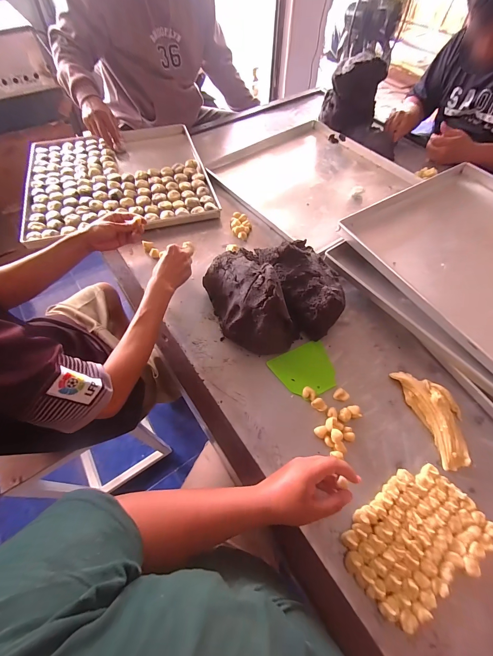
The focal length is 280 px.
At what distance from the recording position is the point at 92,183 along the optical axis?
31.26 inches

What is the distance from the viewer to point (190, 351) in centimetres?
58.0

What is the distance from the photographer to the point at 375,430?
50.7 centimetres

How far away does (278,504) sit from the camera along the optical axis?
1.239ft

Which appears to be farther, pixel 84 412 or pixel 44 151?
pixel 44 151

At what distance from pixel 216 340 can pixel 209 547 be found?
34.6 cm

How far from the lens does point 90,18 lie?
33.76 inches

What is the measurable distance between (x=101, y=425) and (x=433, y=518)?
0.647 m

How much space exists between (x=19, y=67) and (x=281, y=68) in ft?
4.505

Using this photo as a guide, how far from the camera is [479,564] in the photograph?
39.5cm

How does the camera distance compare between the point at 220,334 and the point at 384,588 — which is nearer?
the point at 384,588

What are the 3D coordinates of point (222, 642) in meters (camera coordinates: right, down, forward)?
(-0.017, 0.216, 0.193)

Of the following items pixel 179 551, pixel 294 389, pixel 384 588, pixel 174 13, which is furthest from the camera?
pixel 174 13

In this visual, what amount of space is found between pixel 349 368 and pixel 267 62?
6.890 feet

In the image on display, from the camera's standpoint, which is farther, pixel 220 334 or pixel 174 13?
pixel 174 13

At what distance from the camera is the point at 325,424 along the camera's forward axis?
1.617 feet

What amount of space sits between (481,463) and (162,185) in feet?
3.144

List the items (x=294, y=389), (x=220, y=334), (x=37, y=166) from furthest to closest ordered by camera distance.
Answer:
(x=37, y=166) > (x=220, y=334) > (x=294, y=389)

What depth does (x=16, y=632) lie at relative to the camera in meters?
0.151

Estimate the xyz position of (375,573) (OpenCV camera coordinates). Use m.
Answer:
(0.178, 0.340, 0.389)

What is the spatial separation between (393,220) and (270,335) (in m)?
0.492

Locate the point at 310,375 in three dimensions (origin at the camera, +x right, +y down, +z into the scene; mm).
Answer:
(124, 93, 547)

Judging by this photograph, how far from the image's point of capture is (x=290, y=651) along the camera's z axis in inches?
9.01
